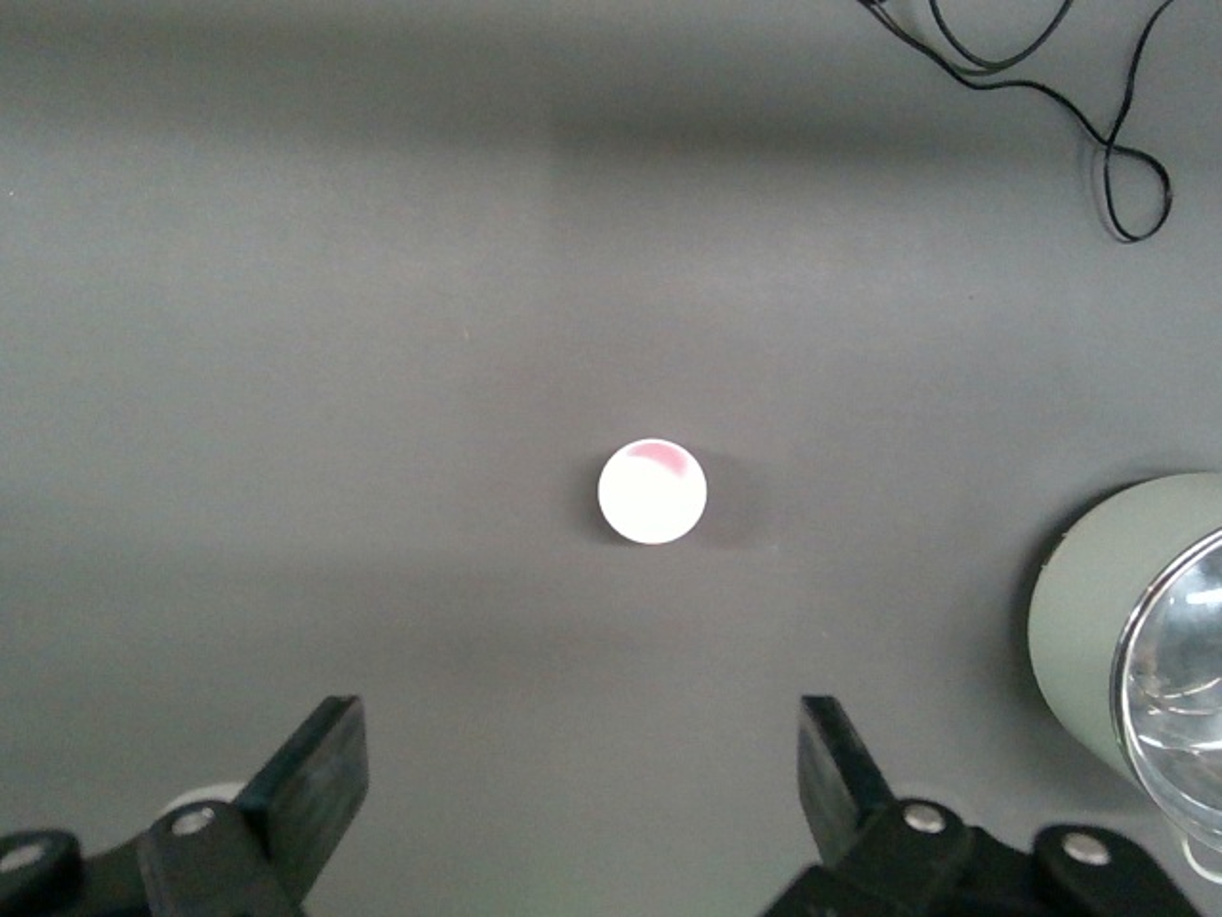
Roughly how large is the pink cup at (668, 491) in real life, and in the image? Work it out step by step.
True span ≈ 8.4 cm
Edge pixels: (596, 491), (707, 491)
Apparent span = 707 - 596 = 111 px
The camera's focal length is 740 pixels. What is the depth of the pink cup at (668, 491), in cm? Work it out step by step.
Distance = focal length · true span / apparent span = 740 · 8.4 / 111 = 56.0 cm
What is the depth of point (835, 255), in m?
0.59
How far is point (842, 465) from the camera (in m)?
0.61
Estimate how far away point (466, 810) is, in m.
0.67
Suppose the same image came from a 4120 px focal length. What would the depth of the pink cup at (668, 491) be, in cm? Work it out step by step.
Distance = focal length · true span / apparent span = 4120 · 8.4 / 111 = 311.8 cm
